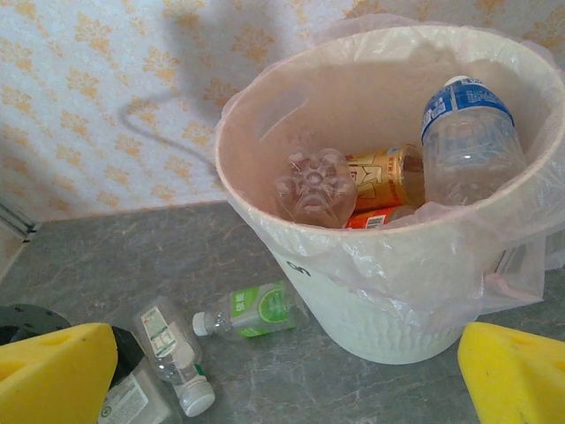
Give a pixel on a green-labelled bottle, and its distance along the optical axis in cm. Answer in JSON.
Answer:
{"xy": [252, 309], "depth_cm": 45.8}

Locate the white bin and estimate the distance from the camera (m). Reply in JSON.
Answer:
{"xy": [388, 292], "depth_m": 0.203}

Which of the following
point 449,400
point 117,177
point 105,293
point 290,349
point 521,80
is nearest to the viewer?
point 521,80

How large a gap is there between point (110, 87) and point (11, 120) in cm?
23.4

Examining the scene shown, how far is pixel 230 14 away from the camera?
432 mm

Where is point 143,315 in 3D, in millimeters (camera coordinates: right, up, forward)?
(-204, -152, 491)

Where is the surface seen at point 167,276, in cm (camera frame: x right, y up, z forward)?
(-21.0, -12.0, 60.9)

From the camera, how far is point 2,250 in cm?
81.1

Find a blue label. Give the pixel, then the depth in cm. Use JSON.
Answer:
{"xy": [467, 97], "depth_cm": 26.9}

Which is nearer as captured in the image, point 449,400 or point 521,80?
point 521,80

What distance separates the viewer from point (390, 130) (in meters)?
0.428

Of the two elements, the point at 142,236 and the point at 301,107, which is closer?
the point at 301,107

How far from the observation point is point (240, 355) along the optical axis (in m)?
0.479

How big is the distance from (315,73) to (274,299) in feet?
0.930

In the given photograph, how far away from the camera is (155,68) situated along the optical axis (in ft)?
1.647

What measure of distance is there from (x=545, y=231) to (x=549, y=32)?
341mm

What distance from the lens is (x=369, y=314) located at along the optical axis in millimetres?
293

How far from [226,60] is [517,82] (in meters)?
0.355

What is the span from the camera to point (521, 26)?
15.79 inches

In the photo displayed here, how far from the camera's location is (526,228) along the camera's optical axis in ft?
0.639
